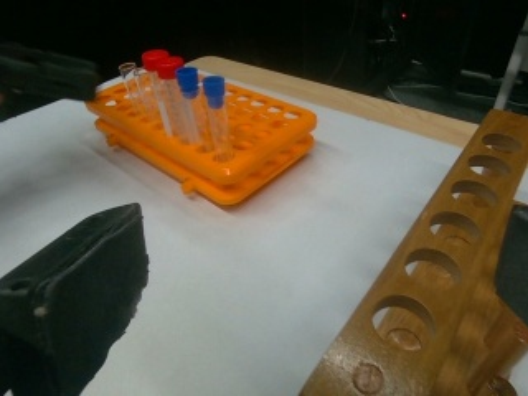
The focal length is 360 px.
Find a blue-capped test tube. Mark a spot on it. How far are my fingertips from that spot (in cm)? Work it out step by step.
Where the fingertips would meet: at (311, 218), depth ≈ 11.2 cm
Blue-capped test tube: at (215, 81), depth ≈ 25.2 cm
Ahead = object depth - fingertip depth = 25.2 - 11.2 = 14.0 cm
Right of the fingertips ≈ -5.6 cm
Down from the fingertips ≈ -8.8 cm
Distance = √(ahead² + right² + down²) = √(14.0² + (-5.6)² + (-8.8)²) = 17.5 cm
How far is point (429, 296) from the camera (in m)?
0.14
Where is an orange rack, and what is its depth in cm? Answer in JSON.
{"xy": [269, 124], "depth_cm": 33.6}
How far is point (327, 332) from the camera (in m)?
0.22
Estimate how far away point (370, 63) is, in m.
1.67
